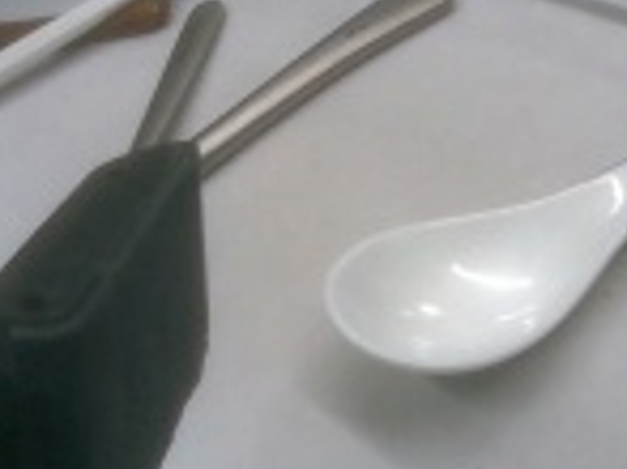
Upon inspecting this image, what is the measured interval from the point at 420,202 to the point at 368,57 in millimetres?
64

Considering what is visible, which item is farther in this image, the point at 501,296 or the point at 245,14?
the point at 245,14

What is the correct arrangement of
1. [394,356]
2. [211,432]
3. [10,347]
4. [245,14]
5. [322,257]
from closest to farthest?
[10,347]
[394,356]
[211,432]
[322,257]
[245,14]

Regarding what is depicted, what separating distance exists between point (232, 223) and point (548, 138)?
85mm

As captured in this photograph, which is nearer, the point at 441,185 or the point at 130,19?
the point at 441,185

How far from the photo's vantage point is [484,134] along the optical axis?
24.6 centimetres

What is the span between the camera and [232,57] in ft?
0.975

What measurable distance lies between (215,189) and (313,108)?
38mm

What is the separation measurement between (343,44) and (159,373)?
0.205 meters

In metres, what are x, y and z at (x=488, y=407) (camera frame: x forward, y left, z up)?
(0.191, -0.036, -0.035)

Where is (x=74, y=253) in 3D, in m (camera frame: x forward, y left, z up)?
(0.079, 0.019, -0.001)

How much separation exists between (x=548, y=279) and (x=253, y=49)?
0.142 metres

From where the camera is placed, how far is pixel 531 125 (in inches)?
9.56

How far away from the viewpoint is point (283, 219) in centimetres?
24.2

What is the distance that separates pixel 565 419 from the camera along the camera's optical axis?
185 millimetres

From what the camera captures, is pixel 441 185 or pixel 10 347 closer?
pixel 10 347

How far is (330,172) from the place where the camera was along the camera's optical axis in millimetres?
250

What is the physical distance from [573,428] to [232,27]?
0.600ft

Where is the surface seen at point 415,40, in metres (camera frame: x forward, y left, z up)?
(0.280, -0.032, 0.060)

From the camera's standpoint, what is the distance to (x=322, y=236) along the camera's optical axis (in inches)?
9.24

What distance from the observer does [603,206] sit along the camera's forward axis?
7.94 inches

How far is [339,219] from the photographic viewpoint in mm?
237

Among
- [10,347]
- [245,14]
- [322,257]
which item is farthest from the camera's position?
[245,14]
